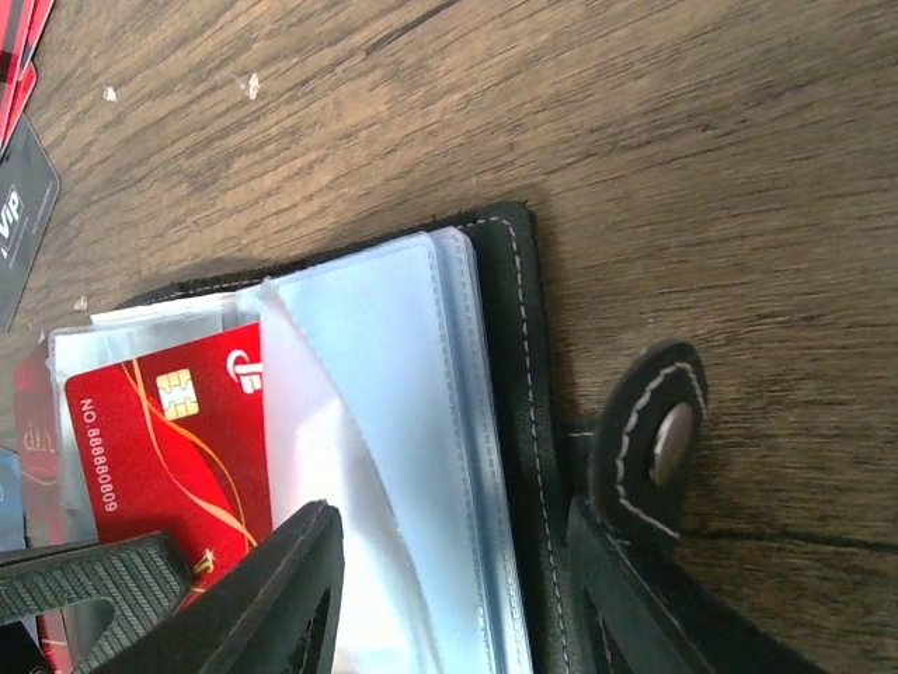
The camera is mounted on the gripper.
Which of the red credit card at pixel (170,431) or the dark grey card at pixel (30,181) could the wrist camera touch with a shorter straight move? the red credit card
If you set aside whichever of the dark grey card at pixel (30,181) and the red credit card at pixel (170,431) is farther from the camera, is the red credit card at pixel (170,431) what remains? yes
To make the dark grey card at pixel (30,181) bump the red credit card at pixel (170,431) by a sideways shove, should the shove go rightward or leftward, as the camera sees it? rightward
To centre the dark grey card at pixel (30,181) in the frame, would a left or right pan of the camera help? left
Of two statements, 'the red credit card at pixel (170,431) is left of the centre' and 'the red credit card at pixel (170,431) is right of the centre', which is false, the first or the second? the second
